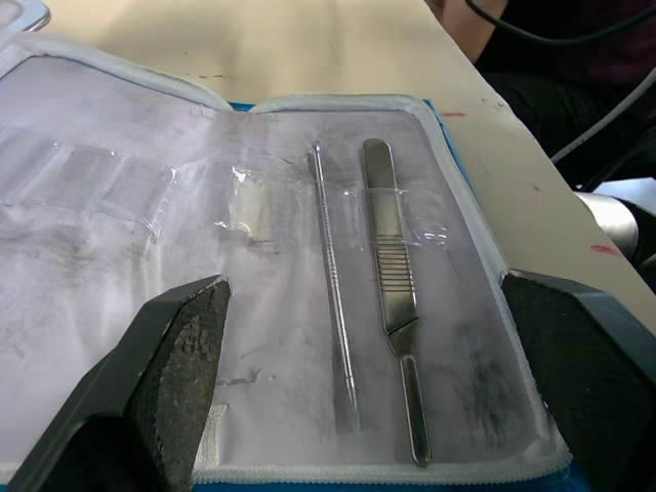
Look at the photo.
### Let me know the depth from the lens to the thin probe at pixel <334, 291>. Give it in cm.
About 10.8 centimeters.

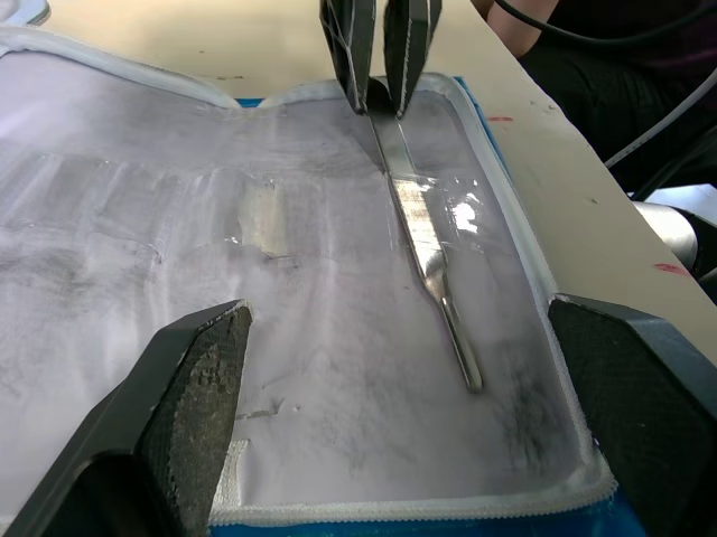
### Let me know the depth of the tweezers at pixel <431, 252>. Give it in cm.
About 11.9 centimeters.

